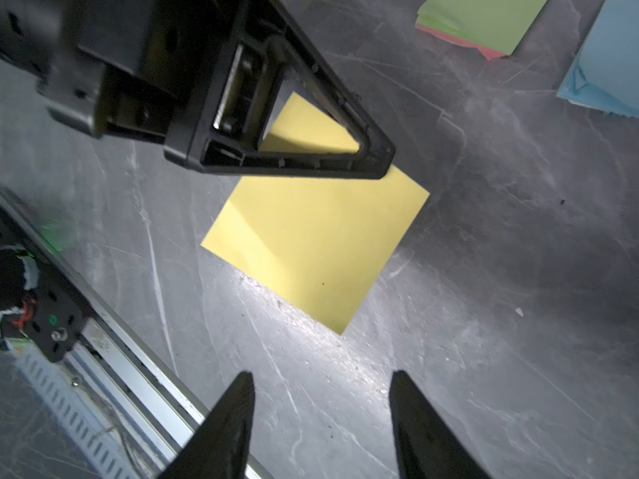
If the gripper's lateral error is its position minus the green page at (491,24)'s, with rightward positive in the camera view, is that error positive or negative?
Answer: Negative.
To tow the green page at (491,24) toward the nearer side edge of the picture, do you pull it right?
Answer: Yes.
